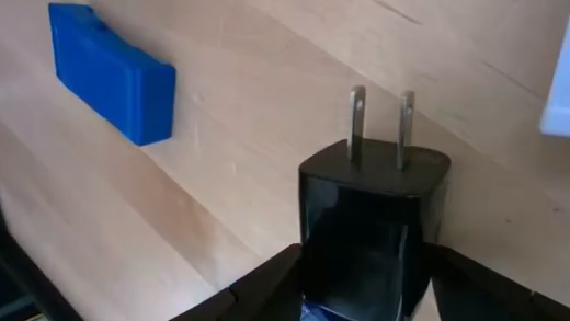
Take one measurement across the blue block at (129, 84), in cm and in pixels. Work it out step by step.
True span ≈ 6.6 cm
Edges: (49, 18), (173, 121)
Span in pixels = √((173 - 49)² + (121 - 18)²) = 161 px
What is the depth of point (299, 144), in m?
0.110
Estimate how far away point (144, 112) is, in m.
0.134
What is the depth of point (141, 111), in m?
0.133
